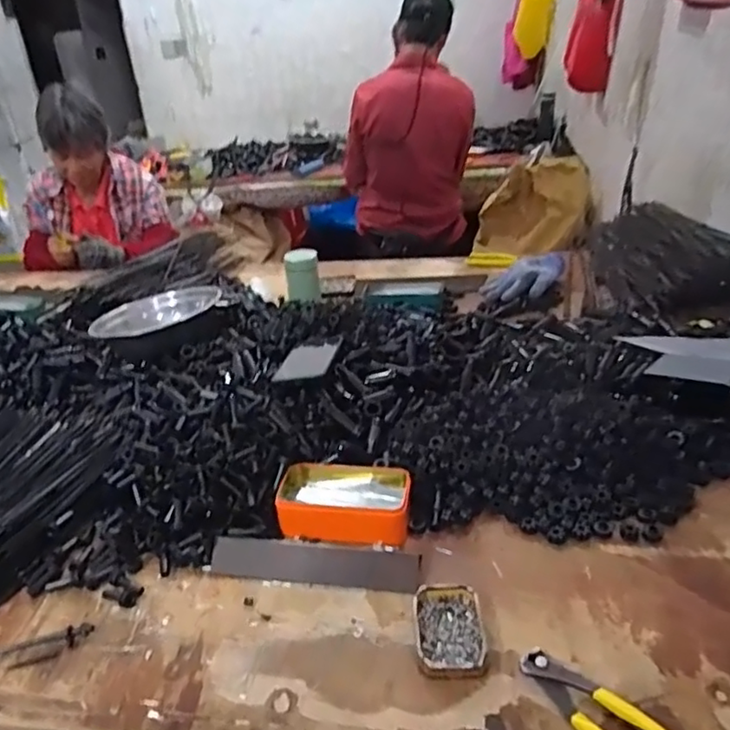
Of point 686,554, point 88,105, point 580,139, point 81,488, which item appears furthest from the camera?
point 580,139

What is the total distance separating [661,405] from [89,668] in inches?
28.08

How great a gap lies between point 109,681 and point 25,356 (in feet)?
2.068

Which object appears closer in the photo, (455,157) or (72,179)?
(72,179)

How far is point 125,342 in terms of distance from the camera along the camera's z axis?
1.023 metres

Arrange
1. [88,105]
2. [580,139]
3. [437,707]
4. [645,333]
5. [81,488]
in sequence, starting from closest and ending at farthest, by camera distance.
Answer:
[437,707], [81,488], [645,333], [88,105], [580,139]

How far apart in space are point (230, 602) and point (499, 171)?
1.942m

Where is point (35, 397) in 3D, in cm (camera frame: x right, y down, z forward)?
(-49.9, 4.9, 90.9)

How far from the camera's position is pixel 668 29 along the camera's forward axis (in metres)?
1.396

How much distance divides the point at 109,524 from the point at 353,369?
1.217 feet

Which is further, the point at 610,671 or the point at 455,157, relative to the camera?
the point at 455,157

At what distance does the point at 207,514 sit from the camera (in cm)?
67.4

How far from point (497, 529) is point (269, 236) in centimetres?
204.4

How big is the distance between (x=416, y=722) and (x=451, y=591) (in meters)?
0.127

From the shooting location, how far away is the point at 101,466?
0.750 meters

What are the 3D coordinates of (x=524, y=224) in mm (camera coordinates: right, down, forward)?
(504, -441, 2081)

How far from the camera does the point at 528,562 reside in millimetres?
625

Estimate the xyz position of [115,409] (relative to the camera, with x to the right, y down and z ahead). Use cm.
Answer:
(-35.9, 6.5, 87.0)

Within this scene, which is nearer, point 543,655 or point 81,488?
point 543,655

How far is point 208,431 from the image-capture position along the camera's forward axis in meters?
0.742

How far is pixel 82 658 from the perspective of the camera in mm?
543

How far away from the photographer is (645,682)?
50.1 centimetres

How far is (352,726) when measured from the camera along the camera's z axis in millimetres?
478
